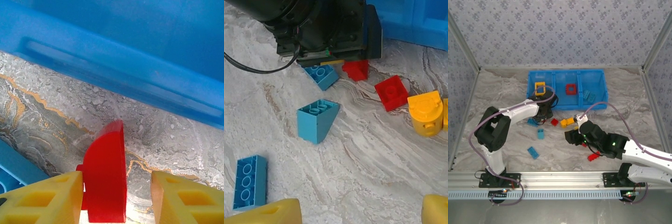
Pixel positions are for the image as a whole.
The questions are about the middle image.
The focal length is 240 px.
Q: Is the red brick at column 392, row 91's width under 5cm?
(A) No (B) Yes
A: (B) Yes
